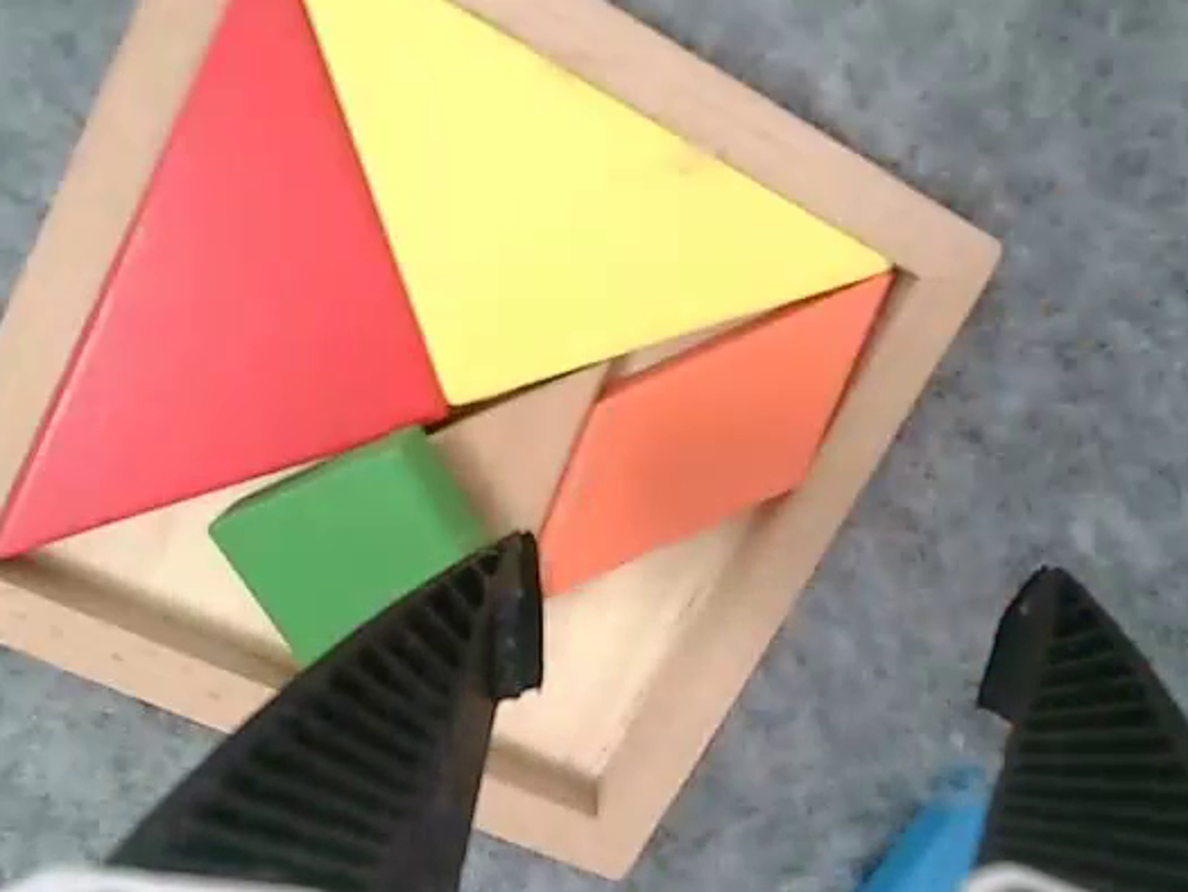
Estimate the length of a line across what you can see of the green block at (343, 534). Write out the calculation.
True size ≈ 3.5 cm
Endpoints: (252, 596), (445, 466)
Size in the image = sqrt((445 - 252)^2 + (596 - 466)^2) = 233 px
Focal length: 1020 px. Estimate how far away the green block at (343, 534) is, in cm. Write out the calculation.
Depth = focal length * true size / size in the image = 1020 * 3.5 / 233 = 15.3 cm
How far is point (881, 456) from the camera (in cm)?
16.1
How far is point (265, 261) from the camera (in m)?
0.141
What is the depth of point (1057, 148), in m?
0.161
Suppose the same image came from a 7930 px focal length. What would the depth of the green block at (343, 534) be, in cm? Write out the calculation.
Depth = focal length * true size / size in the image = 7930 * 3.5 / 233 = 119.1 cm
